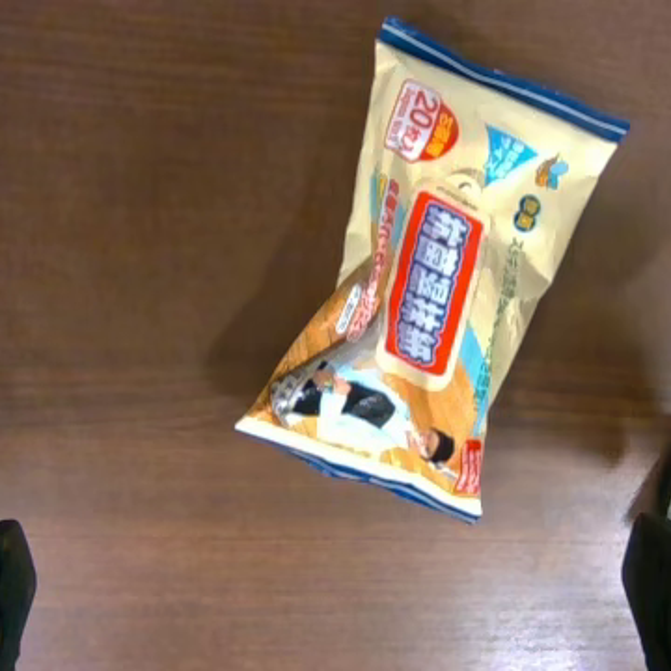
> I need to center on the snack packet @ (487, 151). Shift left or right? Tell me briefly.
right
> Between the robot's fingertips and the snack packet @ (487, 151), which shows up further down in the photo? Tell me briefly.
In the photo, the robot's fingertips appear further down.
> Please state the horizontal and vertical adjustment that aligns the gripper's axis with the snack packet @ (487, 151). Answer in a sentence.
The gripper should go 0.077 m right and 0.022 m up.
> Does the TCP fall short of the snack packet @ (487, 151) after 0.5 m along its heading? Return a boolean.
False
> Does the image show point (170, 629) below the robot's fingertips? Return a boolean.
True.
